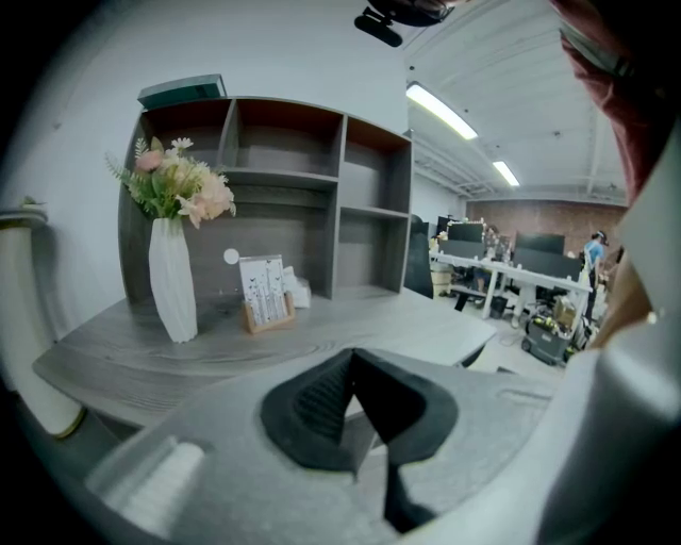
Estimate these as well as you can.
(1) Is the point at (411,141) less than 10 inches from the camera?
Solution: Nope
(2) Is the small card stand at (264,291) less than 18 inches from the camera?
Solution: Yep
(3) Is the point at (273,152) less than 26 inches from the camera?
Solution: Yep
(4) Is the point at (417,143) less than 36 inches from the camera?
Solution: Nope
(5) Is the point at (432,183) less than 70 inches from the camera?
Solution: Nope
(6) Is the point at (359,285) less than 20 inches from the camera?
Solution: Nope
